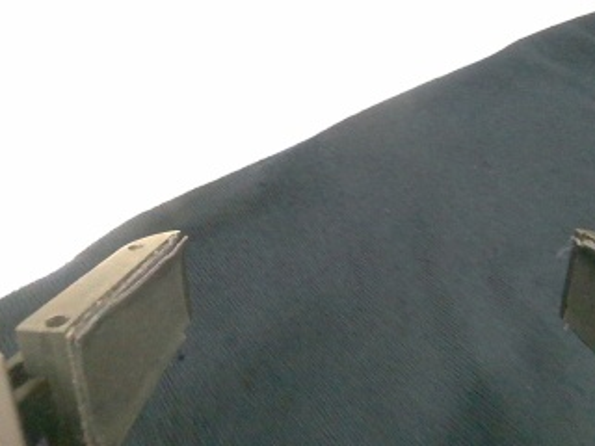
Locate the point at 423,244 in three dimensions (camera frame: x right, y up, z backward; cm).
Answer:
(5.8, -1.0, -18.2)

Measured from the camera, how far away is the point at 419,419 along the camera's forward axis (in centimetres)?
14.0

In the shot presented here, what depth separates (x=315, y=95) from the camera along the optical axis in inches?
9.47

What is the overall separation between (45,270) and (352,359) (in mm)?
125

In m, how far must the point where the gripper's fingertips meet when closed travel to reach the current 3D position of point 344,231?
0.072

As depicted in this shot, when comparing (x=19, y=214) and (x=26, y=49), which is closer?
(x=19, y=214)

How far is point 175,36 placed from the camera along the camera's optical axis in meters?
0.266

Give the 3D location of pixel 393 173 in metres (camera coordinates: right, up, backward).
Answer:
(0.050, 0.026, -0.206)

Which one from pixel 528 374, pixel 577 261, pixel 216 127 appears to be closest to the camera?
pixel 577 261

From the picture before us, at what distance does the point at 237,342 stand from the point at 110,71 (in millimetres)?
180

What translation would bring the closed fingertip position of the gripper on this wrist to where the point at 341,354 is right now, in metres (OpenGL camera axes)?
(-0.003, -0.042, -0.040)

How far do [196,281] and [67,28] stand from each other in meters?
0.200

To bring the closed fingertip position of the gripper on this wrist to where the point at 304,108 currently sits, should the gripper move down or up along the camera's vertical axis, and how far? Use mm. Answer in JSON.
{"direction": "up", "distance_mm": 73}

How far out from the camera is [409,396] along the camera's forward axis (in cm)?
14.4

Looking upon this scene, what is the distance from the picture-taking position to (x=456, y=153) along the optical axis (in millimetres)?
218

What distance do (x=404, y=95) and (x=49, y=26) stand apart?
8.78 inches

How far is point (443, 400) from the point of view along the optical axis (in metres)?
0.143

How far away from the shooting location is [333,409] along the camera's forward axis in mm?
141

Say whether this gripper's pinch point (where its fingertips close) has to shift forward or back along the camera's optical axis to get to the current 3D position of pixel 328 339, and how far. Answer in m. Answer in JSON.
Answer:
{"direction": "forward", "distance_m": 0.043}

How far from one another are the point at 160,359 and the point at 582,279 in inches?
3.61

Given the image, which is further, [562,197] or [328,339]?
[562,197]

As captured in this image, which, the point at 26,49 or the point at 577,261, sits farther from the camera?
the point at 26,49

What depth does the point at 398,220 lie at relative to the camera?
0.190 metres

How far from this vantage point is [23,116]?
216 millimetres

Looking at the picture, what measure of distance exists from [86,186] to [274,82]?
0.390ft

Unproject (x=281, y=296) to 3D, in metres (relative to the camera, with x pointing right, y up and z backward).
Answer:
(-0.006, -0.030, -0.164)

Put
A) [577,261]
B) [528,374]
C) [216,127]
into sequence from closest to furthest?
[577,261] < [528,374] < [216,127]
